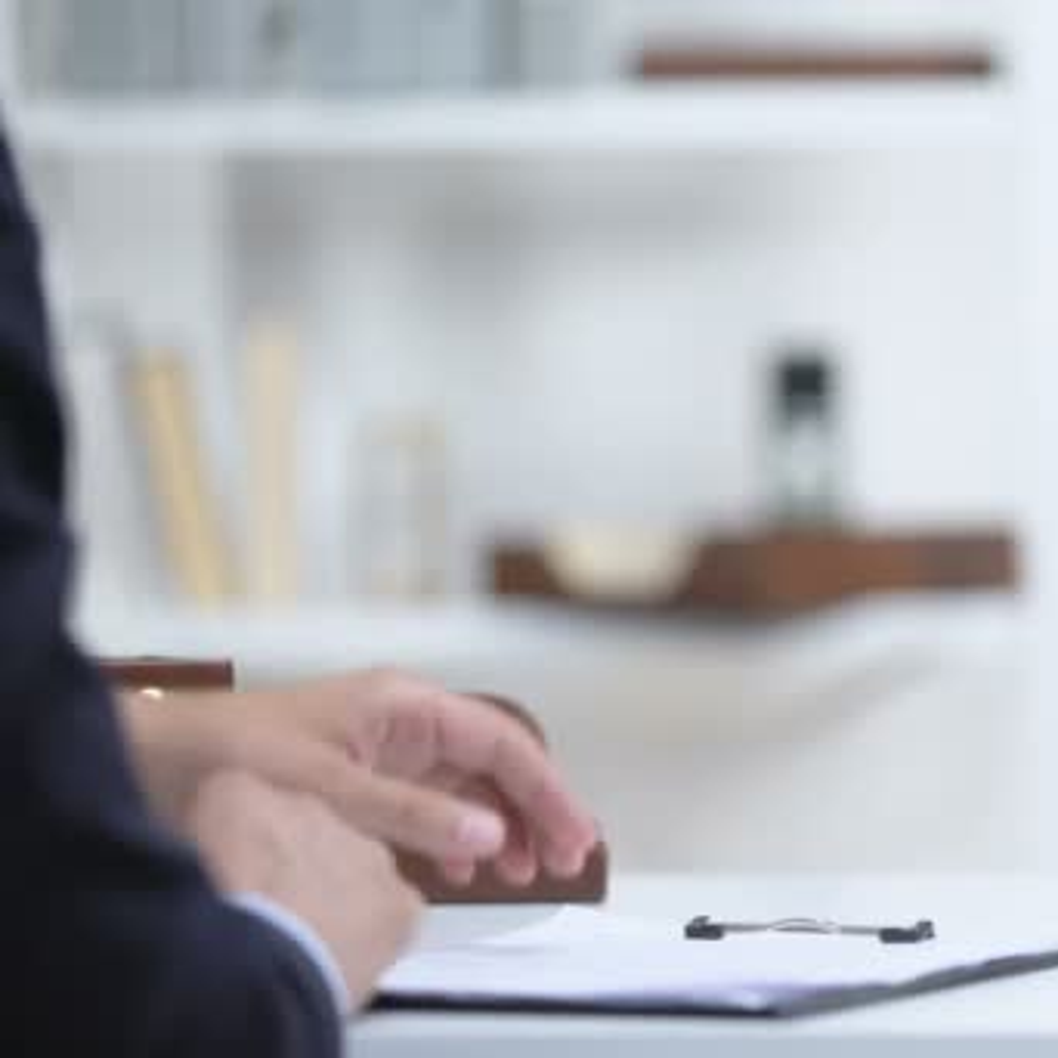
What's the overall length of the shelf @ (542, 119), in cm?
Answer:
82
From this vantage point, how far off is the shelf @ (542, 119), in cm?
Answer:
385
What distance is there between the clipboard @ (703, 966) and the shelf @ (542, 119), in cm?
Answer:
202
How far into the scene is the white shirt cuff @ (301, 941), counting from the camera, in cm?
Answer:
169
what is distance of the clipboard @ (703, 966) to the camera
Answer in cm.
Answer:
190
